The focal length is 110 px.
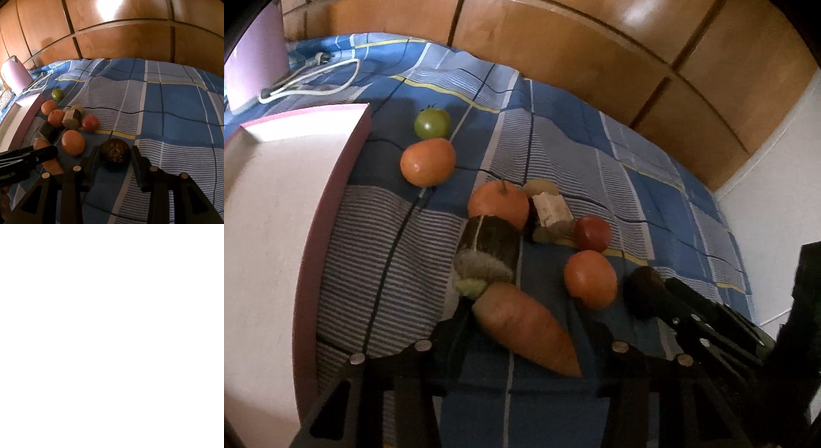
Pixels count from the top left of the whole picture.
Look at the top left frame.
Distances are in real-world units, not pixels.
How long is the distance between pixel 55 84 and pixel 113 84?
0.217m

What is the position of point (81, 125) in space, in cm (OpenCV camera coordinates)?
(-5.5, 2.4, 18.4)

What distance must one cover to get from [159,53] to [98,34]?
24.3 cm

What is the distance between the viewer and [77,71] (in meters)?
0.330

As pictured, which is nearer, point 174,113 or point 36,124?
point 174,113

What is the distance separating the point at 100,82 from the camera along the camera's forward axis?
257 mm

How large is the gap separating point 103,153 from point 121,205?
2.64 inches

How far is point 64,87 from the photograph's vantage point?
0.306m

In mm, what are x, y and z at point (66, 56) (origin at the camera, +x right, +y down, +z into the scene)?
(-227, -281, 439)

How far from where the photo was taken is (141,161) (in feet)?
0.279

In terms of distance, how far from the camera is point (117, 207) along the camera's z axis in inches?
3.20

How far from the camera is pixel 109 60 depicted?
0.405 m

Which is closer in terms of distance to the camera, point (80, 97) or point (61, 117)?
point (61, 117)

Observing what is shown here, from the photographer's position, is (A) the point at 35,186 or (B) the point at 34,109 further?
(B) the point at 34,109

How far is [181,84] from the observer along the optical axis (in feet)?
0.685

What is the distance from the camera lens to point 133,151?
4.04 inches

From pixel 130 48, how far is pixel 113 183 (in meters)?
0.410
